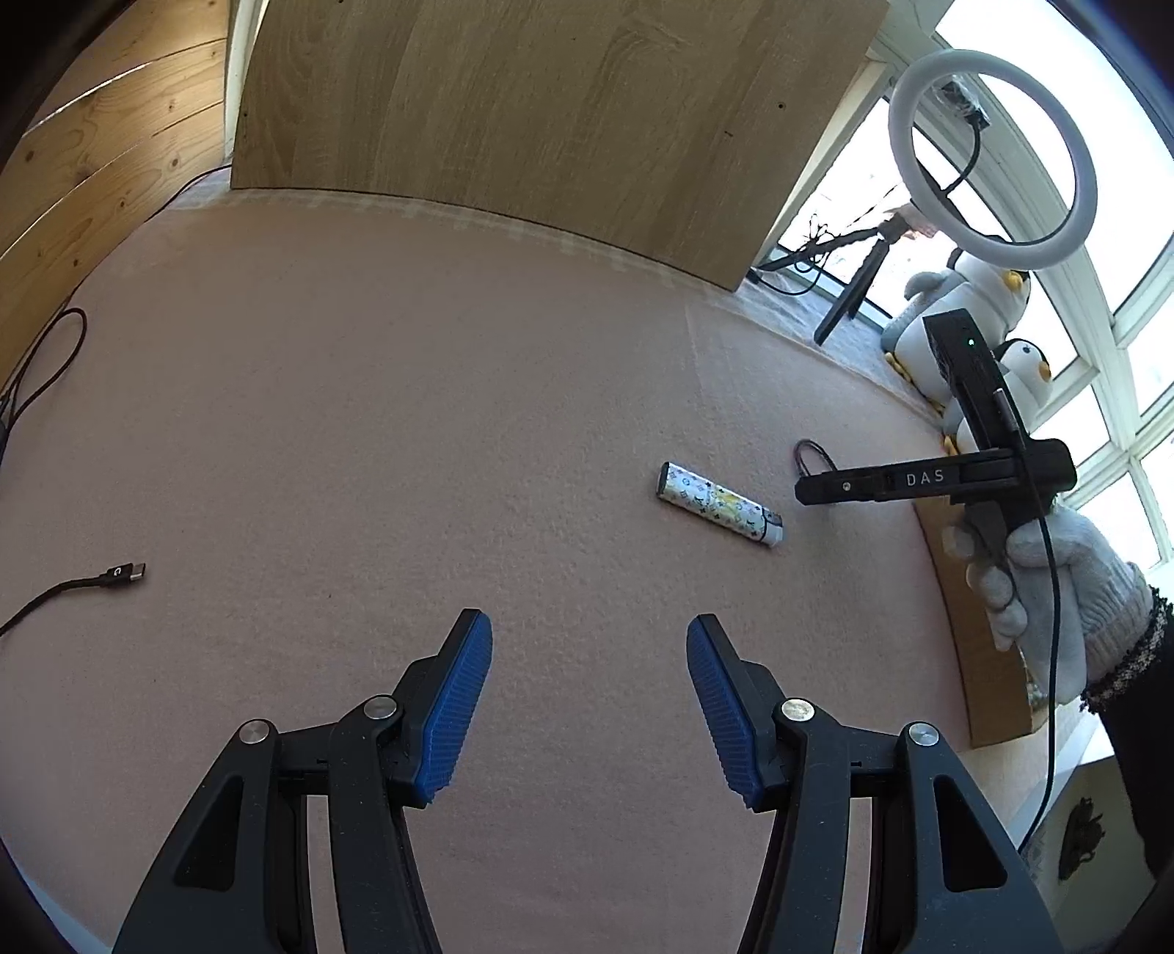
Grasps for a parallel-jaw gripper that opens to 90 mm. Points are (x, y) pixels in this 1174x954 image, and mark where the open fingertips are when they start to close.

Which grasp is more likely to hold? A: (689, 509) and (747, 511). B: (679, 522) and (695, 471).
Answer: B

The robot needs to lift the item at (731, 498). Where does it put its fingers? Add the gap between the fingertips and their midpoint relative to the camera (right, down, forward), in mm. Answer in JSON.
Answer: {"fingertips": [[716, 542], [722, 482]], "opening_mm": 43, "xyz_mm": [75, 6, 252]}

